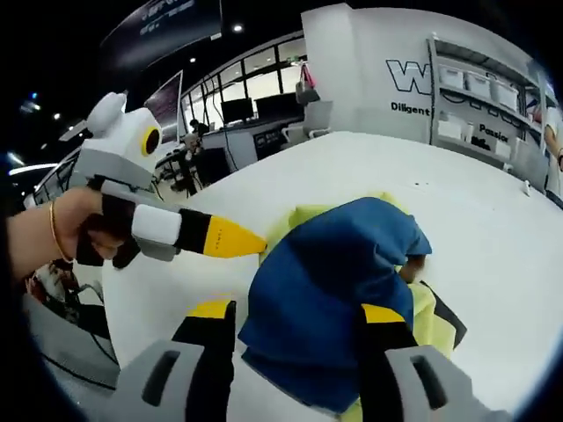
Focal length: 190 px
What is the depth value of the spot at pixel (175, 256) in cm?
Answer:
Approx. 25.3 centimeters
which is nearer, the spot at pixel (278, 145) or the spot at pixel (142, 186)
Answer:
The spot at pixel (142, 186)
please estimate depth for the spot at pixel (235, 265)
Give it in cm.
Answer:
Approx. 23.0 centimeters
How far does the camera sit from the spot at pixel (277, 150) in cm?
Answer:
Approx. 221.7 centimeters
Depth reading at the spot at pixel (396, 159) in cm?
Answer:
Approx. 49.9 centimeters
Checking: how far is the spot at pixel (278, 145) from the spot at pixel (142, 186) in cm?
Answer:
Approx. 225.6 centimeters
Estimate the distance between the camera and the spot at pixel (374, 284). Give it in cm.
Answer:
Approx. 9.2 centimeters
